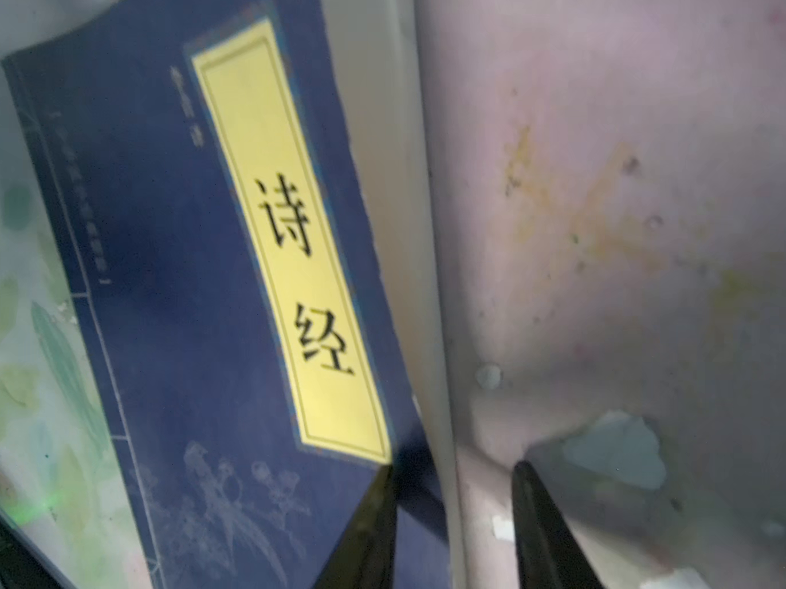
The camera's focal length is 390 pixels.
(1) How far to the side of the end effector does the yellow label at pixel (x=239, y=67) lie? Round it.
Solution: Left by 2 inches.
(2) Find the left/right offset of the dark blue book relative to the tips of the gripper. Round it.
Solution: Left by 3 inches.
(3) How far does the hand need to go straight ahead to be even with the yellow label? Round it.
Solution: Approx. 1 inch.
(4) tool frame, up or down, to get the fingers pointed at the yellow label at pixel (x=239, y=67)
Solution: Move up.
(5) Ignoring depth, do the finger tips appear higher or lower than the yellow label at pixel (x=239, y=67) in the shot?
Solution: In the shot, the finger tips appear lower than the yellow label at pixel (x=239, y=67).
